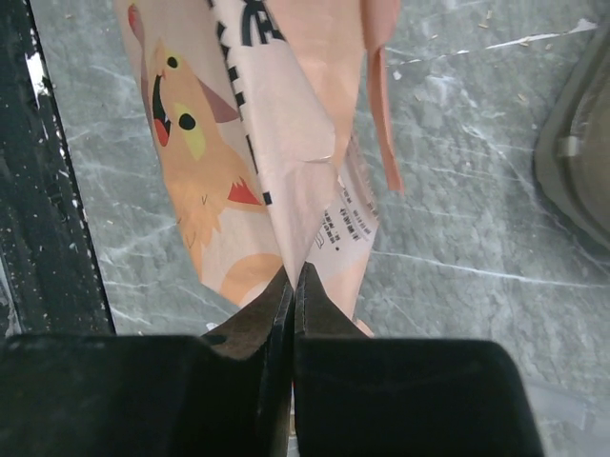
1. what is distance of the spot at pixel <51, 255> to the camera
27.7 centimeters
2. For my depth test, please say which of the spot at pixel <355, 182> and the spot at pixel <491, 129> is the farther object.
the spot at pixel <491, 129>
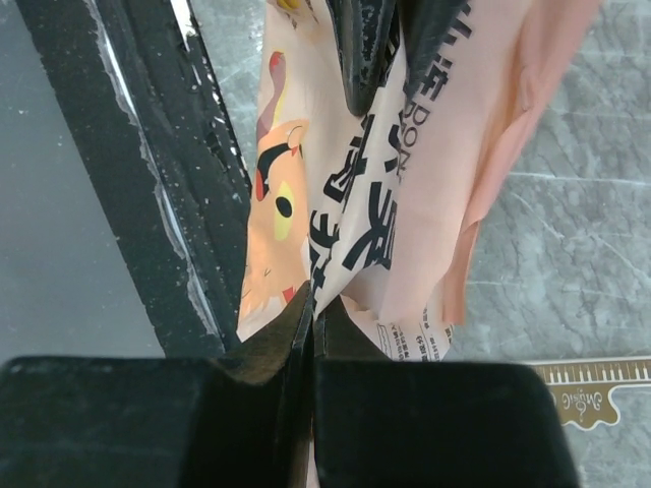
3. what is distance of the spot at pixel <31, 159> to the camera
30.3 centimeters
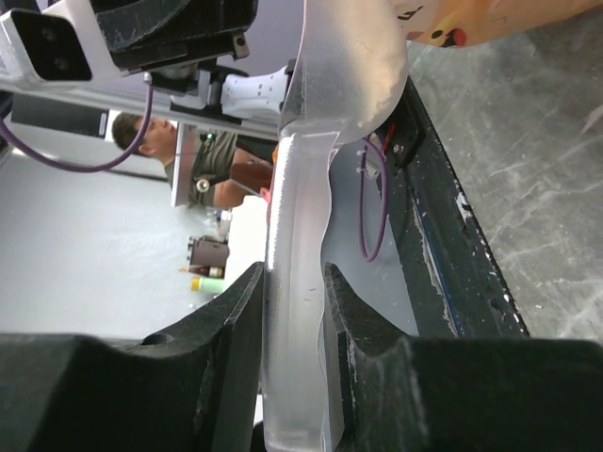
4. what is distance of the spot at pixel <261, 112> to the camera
55.8 centimeters
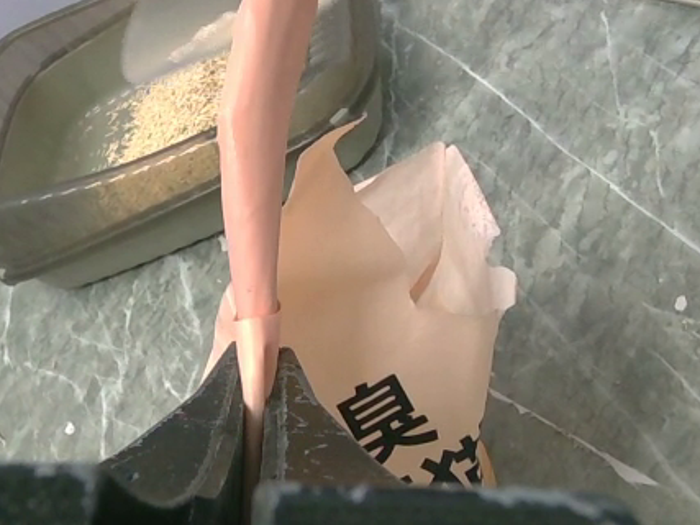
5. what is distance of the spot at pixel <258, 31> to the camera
10.5 centimeters
